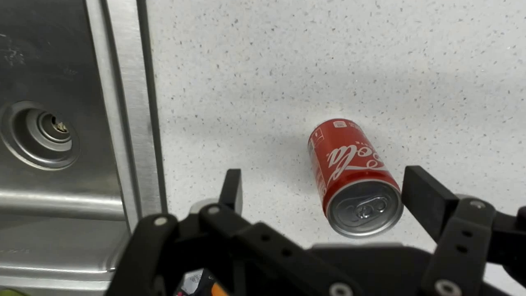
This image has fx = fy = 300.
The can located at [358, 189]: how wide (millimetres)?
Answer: 52 mm
